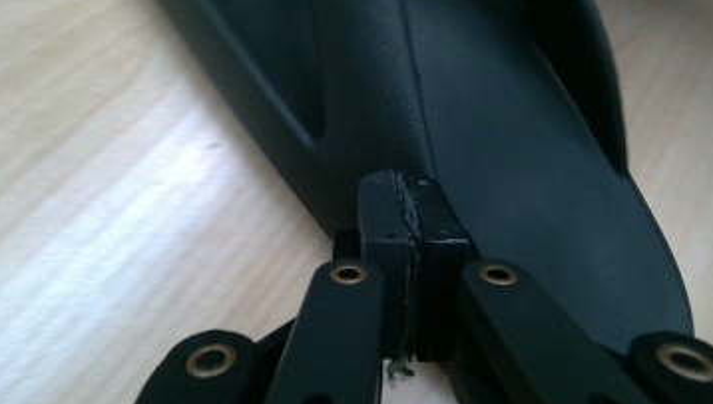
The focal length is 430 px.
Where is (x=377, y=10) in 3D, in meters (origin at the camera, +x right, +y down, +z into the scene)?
(0.005, -0.042, 0.094)

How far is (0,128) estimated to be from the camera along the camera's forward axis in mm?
119

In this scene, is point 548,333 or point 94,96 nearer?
point 548,333

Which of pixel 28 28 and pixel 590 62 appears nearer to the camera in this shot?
pixel 28 28

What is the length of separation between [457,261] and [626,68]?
0.169m

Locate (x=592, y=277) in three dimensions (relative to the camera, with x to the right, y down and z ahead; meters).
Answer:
(0.085, 0.027, 0.155)

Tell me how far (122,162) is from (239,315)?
0.057 meters

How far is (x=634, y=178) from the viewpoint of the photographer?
180 mm

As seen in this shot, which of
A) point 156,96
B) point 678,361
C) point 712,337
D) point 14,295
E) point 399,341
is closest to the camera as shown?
point 678,361

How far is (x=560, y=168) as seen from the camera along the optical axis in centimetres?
16.6

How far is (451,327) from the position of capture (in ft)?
0.277

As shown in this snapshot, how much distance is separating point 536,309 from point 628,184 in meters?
0.139

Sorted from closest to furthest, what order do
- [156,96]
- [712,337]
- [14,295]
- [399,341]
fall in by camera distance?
[399,341] → [14,295] → [156,96] → [712,337]

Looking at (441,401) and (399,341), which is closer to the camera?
(399,341)

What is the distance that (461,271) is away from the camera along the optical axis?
76 millimetres

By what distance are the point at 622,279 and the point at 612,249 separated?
0.45 inches

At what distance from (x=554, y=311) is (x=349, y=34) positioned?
0.070 m

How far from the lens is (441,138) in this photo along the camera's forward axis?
0.153 m

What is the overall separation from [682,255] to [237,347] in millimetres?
190

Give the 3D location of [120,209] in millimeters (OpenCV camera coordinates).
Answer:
(-68, 2, 123)

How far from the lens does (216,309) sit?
0.124 m

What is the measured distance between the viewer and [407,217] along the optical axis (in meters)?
0.088

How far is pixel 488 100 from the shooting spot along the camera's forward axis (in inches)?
6.51
